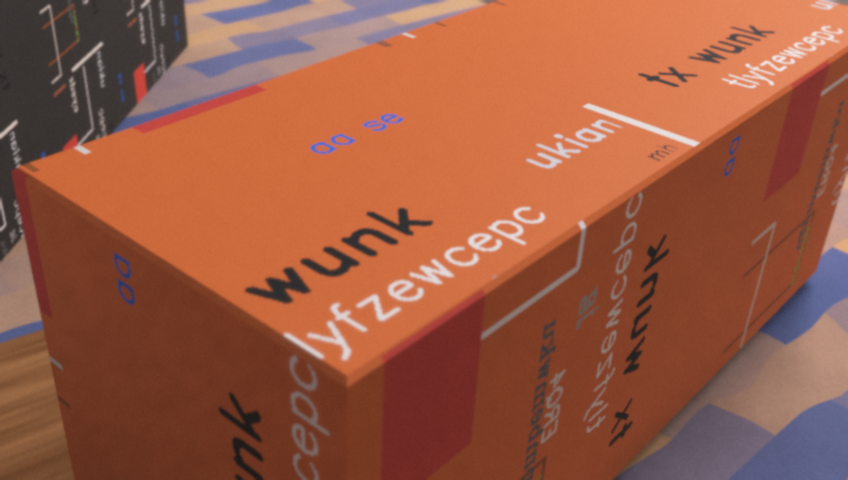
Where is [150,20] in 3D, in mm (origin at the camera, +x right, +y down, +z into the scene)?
(-101, -81, 353)

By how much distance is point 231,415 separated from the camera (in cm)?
12.9

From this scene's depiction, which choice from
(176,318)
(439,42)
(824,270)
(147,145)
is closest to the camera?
(176,318)

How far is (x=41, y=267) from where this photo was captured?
153mm

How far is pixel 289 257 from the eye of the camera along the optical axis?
5.06 inches

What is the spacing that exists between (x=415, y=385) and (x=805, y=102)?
12.3 centimetres

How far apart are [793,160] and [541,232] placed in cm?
9.8

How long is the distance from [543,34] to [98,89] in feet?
0.550

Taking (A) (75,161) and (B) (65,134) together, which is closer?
(A) (75,161)

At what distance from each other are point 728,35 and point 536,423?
10.7 centimetres

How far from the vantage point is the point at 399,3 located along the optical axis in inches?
18.12

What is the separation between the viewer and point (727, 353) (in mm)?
229

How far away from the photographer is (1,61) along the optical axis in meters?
0.249

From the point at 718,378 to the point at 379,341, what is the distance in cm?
14.1

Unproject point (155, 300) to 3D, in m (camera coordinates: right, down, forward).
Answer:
(-0.037, 0.008, 0.131)

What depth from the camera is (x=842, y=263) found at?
27.8 cm

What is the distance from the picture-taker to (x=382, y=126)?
16.5 cm

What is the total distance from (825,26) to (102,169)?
165 millimetres

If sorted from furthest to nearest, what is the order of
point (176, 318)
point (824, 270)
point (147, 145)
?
point (824, 270) > point (147, 145) > point (176, 318)

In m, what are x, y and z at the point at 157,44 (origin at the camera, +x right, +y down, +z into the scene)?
(-0.101, -0.074, 0.362)

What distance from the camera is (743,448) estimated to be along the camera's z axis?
0.691 ft

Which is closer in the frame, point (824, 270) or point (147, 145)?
point (147, 145)

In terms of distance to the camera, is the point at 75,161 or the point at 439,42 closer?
the point at 75,161
